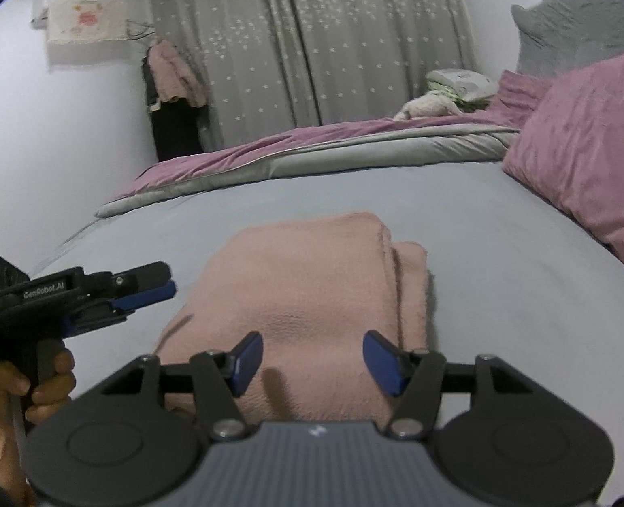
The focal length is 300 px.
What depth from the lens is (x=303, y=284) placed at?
8.48 inches

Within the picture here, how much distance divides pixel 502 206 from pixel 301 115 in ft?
6.856

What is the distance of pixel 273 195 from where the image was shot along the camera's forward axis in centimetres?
76.4

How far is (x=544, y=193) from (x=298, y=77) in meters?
2.155

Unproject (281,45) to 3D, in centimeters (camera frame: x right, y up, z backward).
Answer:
(-24.8, 165.3, -198.2)

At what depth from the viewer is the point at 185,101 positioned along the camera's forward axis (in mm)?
2288

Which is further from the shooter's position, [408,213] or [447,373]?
[408,213]

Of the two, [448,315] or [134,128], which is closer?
[448,315]

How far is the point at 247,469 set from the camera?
0.143ft

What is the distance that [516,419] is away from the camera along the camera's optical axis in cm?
4.9

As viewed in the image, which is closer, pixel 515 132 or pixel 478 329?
pixel 478 329

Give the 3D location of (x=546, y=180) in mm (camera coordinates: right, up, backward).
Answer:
(426, 140, -416)

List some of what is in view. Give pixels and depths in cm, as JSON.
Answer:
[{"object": "light grey bedsheet", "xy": [492, 248], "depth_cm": 35.6}, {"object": "pale pink knitted garment", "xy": [310, 305], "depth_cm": 19.4}]

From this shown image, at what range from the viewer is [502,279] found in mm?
297

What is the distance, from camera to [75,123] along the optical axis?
5.309 ft

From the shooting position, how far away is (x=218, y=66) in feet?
7.223

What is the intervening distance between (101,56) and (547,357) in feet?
10.220

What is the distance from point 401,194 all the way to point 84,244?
1.092m
